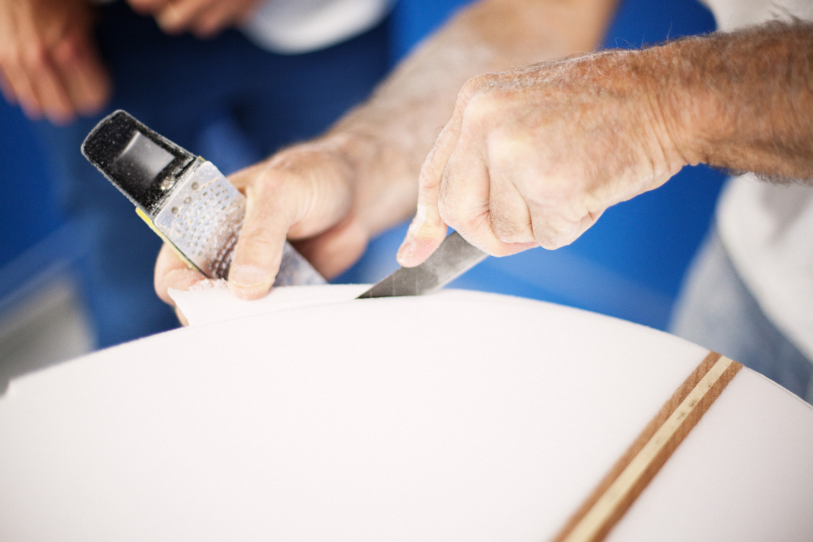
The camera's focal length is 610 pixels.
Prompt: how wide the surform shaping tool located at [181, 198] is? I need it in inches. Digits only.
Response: 2.1

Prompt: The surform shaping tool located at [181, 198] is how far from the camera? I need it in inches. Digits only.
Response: 14.4

